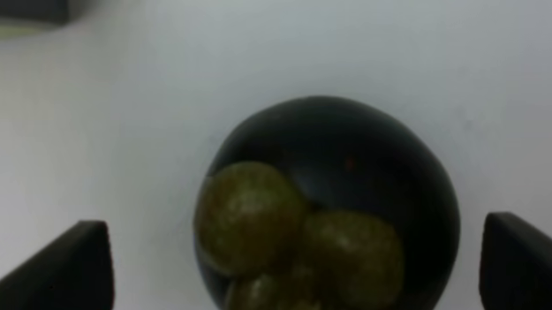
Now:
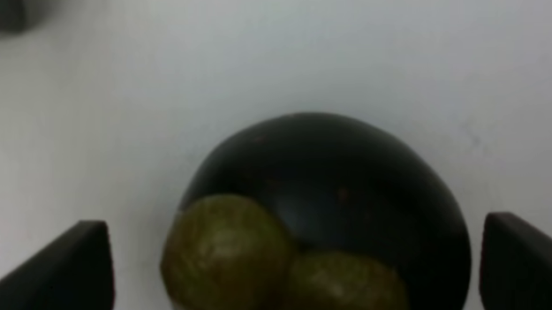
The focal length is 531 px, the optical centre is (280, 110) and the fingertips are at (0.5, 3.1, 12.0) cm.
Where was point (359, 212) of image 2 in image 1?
[360, 179]
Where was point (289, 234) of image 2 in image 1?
[303, 196]
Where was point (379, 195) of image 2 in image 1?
[378, 165]
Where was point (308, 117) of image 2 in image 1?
[319, 100]
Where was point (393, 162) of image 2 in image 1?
[391, 137]
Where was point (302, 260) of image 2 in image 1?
[314, 217]
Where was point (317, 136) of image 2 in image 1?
[325, 115]
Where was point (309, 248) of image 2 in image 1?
[319, 208]
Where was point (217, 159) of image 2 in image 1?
[240, 134]
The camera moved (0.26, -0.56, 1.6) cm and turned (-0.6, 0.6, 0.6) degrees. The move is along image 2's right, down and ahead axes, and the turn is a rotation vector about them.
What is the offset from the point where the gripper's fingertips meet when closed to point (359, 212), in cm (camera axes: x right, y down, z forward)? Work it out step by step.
In image 1: (360, 179)
Lens distortion: small
Without the rotation = (360, 179) rotated by (0.6, -0.6, -0.6) degrees = (355, 172)
Disparity in y = 172 - 212 = -40 px
Pixels from centre = 172 - 110 = 62 px
Depth = (focal length * move down - pixels from centre * move ahead) / disparity = (531 * (-0.56) - 62 * 1.6) / (-40) = (-297.36 - 99.2) / (-40) = -396.56 / (-40) = 9.9 cm
Right of the camera = (x - centre x) * depth / focal length = (359 - 280) * 9.9 / 531 = 1.5 cm
Down from the camera = (y - centre y) * depth / focal length = (212 - 110) * 9.9 / 531 = 1.9 cm
From the fingertips = (right, down, depth) - fingertips = (1.5, 1.9, 9.9) - (0.5, 3.1, 12.0) = (1.0, -1.2, -2.1) cm
Between the fingers? no
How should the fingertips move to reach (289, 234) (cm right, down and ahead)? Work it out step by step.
In image 1: (303, 196)
Lens distortion: small
Without the rotation = (303, 196) rotated by (0.6, -0.6, -0.6) degrees = (298, 190)
Disparity in y = 190 - 234 = -44 px
Pixels from centre = 190 - 110 = 80 px
Depth = (focal length * move down - pixels from centre * move ahead) / disparity = (531 * (-0.56) - 80 * 1.6) / (-44) = (-297.36 - 128) / (-44) = -425.36 / (-44) = 9.7 cm
Right of the camera = (x - centre x) * depth / focal length = (289 - 280) * 9.7 / 531 = 0.2 cm
Down from the camera = (y - centre y) * depth / focal length = (234 - 110) * 9.7 / 531 = 2.3 cm
From the fingertips = (right, down, depth) - fingertips = (0.2, 2.3, 9.7) - (0.5, 3.1, 12.0) = (-0.3, -0.8, -2.3) cm
Between the fingers? maybe
